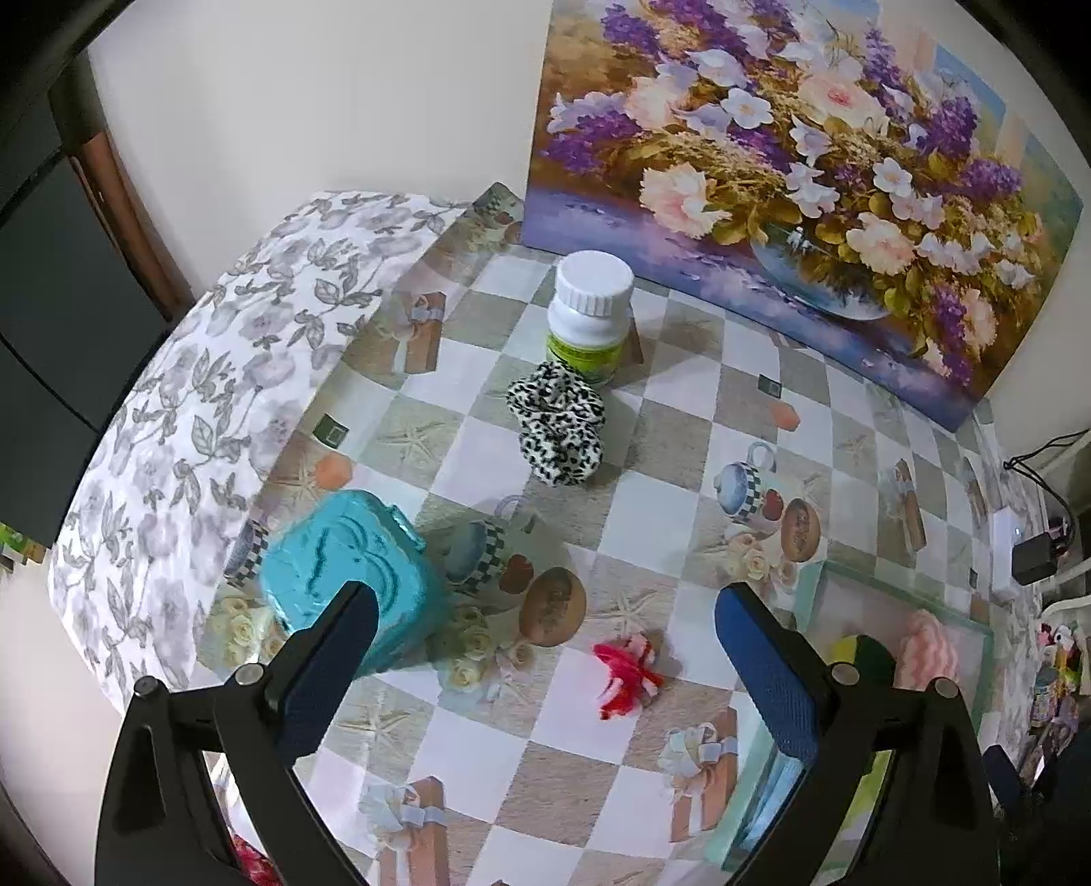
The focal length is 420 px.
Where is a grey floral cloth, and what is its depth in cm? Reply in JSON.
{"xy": [183, 459], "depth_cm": 28.3}
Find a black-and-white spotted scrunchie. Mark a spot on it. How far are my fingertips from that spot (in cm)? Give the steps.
Where the fingertips would meet: at (542, 576), depth: about 13.1 cm
Black-and-white spotted scrunchie: at (558, 410), depth: about 28.5 cm
Forward = object depth - fingertip depth = 28.5 - 13.1 = 15.4 cm
Right of the fingertips: about 1.1 cm
Down from the fingertips: about -7.4 cm
Straight-line distance = sqrt(forward^2 + right^2 + down^2) = sqrt(15.4^2 + 1.1^2 + (-7.4)^2) = 17.1 cm
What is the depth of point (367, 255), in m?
0.399
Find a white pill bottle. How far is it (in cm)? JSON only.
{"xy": [592, 290], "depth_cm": 23.8}
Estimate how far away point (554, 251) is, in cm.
39.9
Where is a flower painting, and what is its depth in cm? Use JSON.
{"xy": [812, 170], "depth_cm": 23.8}
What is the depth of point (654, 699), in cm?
23.2
